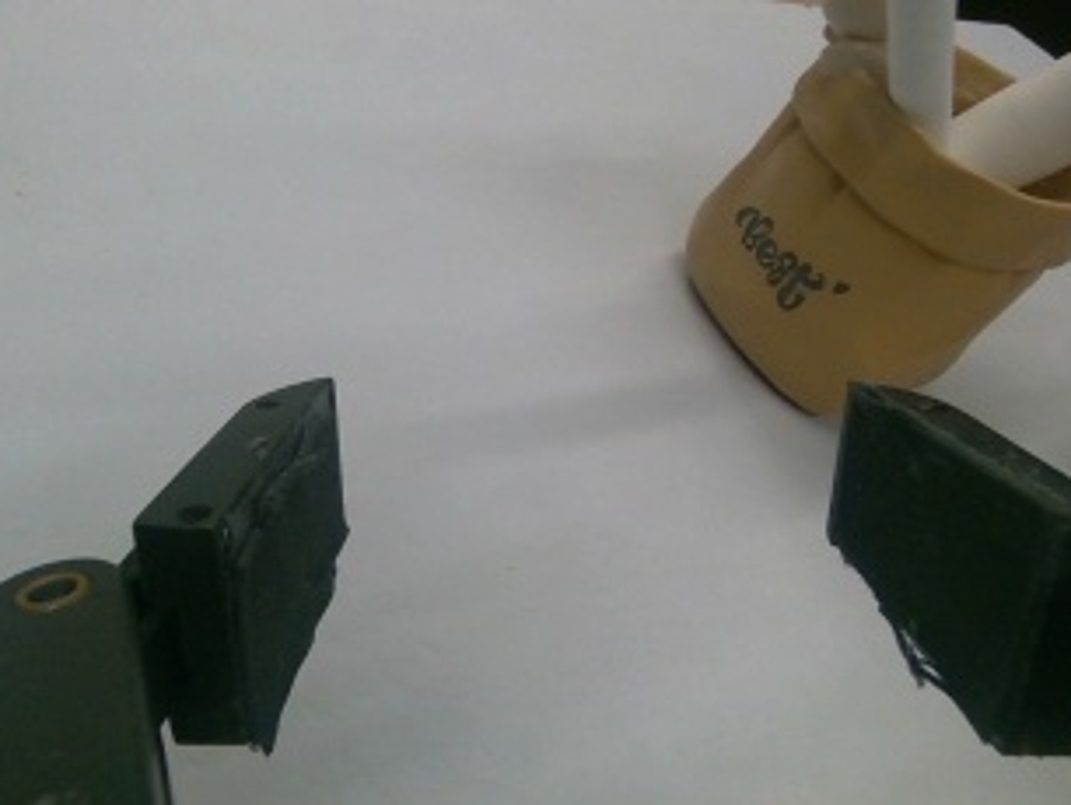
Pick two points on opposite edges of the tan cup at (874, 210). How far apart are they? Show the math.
Actual size ≈ 7.2 cm
Endpoints: (777, 119), (989, 318)
Size in the image = √((989 - 777)² + (318 - 119)²) = 291 px
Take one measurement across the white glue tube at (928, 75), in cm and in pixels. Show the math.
Actual size ≈ 1.3 cm
Endpoints: (890, 75), (953, 75)
Size in the image = 953 - 890 = 63 px
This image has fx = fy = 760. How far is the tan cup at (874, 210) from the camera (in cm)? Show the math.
Distance = focal length · actual size / size in the image = 760 · 7.2 / 291 = 18.8 cm
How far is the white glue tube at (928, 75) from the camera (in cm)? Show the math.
Distance = focal length · actual size / size in the image = 760 · 1.3 / 63 = 15.7 cm
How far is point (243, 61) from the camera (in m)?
0.249
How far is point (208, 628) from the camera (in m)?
0.069
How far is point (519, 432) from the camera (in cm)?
18.3
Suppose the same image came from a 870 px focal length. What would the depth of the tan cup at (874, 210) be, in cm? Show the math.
Distance = focal length · actual size / size in the image = 870 · 7.2 / 291 = 21.5 cm
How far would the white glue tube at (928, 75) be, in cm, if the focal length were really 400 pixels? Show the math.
Distance = focal length · actual size / size in the image = 400 · 1.3 / 63 = 8.3 cm
